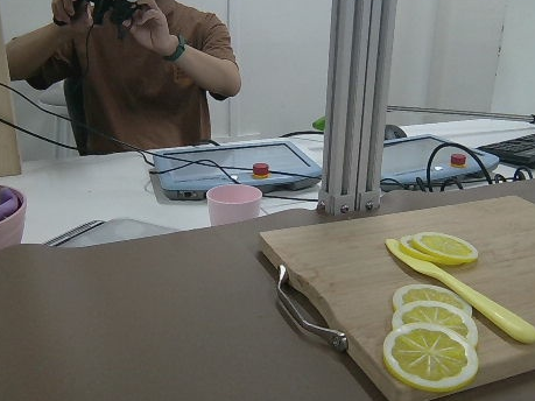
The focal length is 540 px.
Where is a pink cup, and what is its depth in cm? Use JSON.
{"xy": [231, 202], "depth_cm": 76.4}
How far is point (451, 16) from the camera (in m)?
2.465
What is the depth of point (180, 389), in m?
0.343
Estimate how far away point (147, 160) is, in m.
1.160
